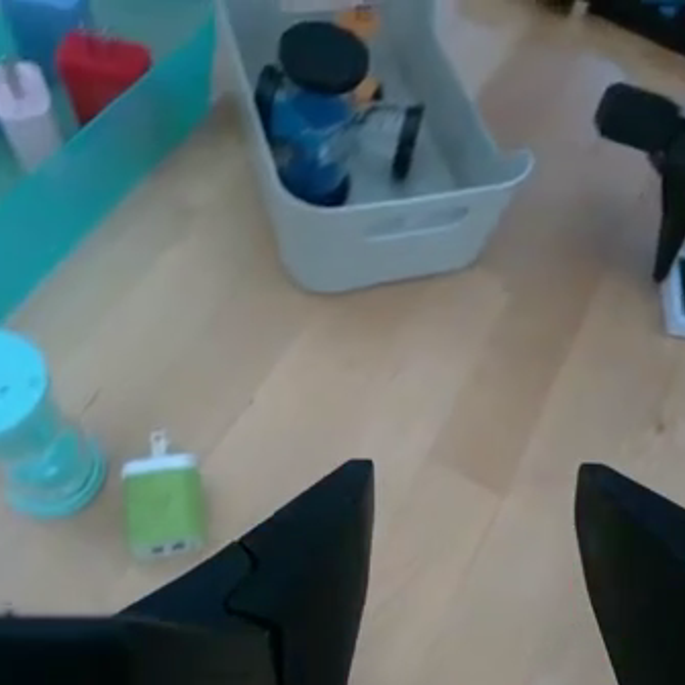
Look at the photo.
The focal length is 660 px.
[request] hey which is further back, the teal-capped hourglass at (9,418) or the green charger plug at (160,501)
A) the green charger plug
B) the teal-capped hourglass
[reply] A
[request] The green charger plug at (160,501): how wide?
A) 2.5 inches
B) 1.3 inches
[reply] B
